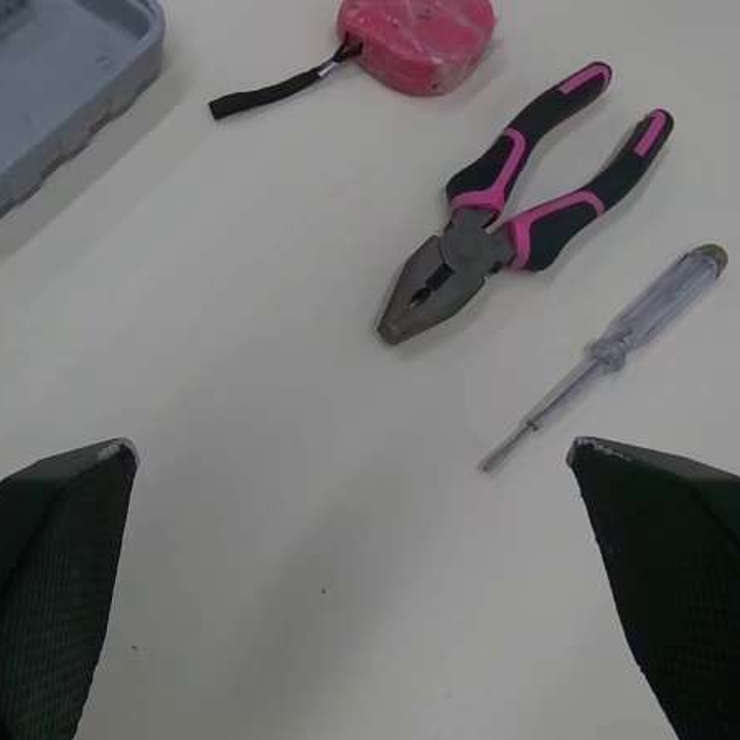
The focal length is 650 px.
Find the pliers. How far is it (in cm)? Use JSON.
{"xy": [455, 262], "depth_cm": 22.6}
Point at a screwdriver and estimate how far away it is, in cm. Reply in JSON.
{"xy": [671, 295], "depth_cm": 23.6}
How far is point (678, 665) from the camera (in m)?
0.075
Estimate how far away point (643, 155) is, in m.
0.246
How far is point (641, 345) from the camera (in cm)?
23.5
